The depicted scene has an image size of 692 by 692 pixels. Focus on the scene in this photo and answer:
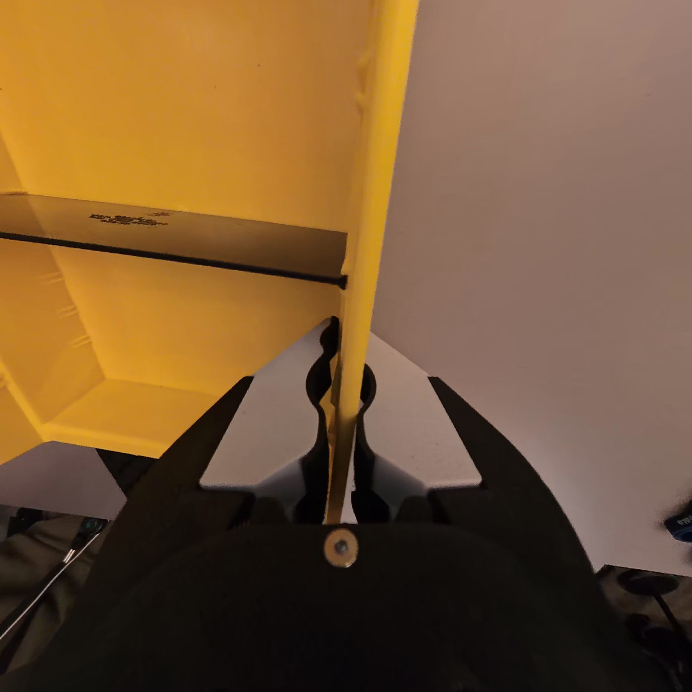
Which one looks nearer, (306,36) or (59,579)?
(306,36)

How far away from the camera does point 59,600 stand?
34.9 centimetres

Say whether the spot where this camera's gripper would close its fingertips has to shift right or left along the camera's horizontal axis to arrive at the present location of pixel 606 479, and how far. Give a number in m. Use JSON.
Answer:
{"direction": "right", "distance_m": 0.202}

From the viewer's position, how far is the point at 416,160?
0.444ft

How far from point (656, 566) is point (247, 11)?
1.886 ft

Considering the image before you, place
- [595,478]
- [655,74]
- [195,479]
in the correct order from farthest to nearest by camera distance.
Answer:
1. [595,478]
2. [655,74]
3. [195,479]

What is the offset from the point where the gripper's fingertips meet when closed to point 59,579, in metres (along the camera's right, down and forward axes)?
(-0.357, 0.305, 0.210)

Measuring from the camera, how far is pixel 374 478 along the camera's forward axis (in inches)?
2.82

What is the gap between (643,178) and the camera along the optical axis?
0.422 feet

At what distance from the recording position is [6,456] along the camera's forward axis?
174mm

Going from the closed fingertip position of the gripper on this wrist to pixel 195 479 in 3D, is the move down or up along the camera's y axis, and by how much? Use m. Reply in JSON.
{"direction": "down", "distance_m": 0.043}

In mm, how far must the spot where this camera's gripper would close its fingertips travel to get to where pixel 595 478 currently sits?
237

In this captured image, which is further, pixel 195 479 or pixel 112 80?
pixel 112 80

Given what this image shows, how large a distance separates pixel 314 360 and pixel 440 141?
0.375 ft

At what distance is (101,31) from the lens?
4.97 inches

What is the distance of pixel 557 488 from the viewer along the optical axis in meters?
0.24

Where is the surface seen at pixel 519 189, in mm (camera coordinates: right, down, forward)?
(81, -74, 136)

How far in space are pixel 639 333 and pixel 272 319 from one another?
0.698ft

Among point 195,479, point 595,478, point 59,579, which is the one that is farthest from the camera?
point 59,579

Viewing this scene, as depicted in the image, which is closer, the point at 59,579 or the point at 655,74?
the point at 655,74

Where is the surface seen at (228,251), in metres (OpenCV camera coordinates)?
(-0.047, -0.038, 0.116)

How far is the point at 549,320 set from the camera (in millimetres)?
167

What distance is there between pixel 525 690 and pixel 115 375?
0.27 metres

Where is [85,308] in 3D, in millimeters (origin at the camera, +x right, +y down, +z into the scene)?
(-174, -25, 193)

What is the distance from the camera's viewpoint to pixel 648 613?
1623 millimetres

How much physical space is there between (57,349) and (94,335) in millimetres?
21

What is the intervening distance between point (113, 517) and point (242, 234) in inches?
16.57
